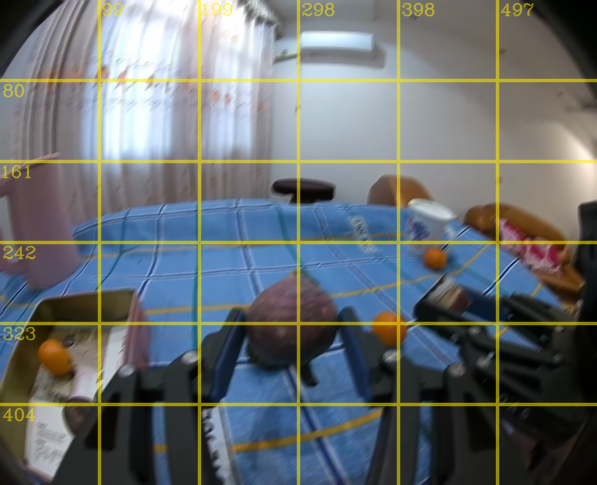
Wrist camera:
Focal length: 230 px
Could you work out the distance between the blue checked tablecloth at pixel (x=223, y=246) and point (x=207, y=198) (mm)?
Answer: 1372 millimetres.
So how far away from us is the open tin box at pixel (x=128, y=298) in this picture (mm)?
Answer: 192 millimetres.
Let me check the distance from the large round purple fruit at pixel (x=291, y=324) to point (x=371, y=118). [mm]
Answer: 2630 millimetres.
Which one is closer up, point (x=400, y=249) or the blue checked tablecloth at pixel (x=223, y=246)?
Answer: The blue checked tablecloth at pixel (x=223, y=246).
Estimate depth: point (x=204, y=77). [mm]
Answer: 1110 millimetres.
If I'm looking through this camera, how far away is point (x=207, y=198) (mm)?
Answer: 1586 millimetres.
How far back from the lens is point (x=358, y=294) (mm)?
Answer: 288 millimetres.
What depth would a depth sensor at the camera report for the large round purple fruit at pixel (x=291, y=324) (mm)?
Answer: 100 millimetres.
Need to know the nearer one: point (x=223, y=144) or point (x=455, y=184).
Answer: Point (x=223, y=144).
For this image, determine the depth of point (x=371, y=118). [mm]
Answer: 2055 millimetres.
